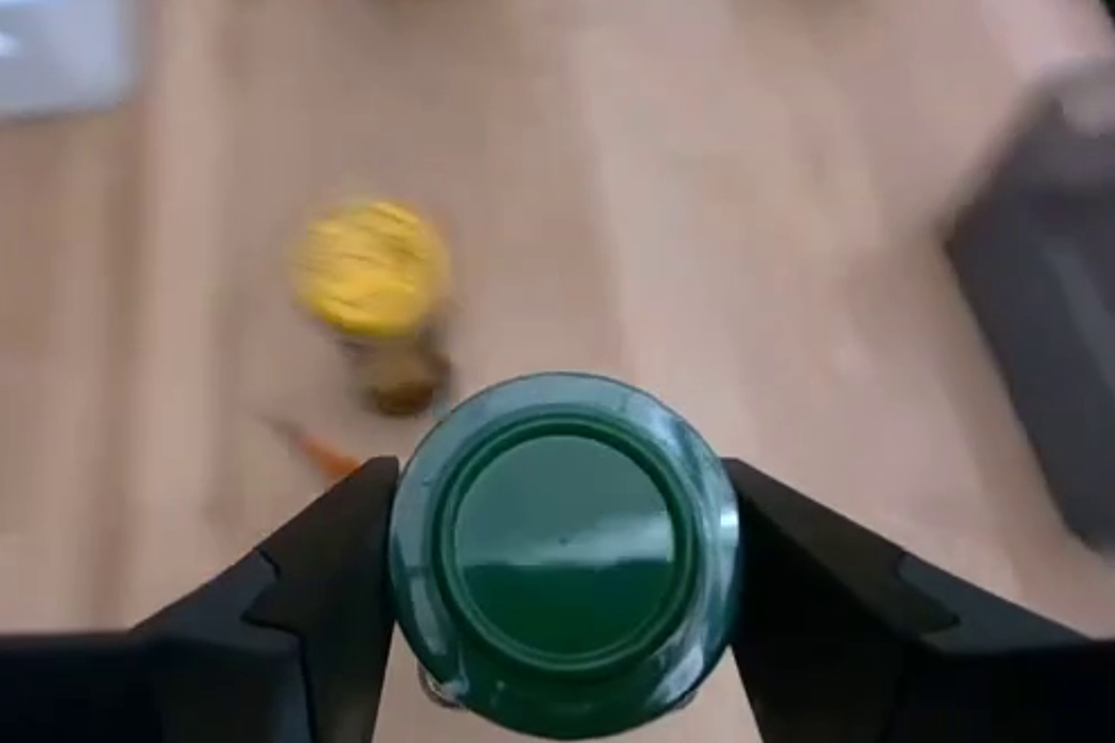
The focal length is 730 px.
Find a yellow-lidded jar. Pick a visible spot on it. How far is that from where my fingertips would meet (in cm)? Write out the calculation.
Where the fingertips would meet: at (560, 486), depth ≈ 10.9 cm
Yellow-lidded jar: at (375, 266), depth ≈ 24.2 cm
Ahead = object depth - fingertip depth = 24.2 - 10.9 = 13.3 cm
Right of the fingertips ≈ -4.9 cm
Down from the fingertips ≈ -5.0 cm
Straight-line distance = √(ahead² + right² + down²) = √(13.3² + (-4.9)² + (-5.0)²) = 15.0 cm
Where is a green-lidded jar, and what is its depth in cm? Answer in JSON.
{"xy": [564, 512], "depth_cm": 8.3}
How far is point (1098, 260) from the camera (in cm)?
34.6
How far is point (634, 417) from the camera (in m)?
0.09
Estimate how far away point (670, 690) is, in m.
0.08
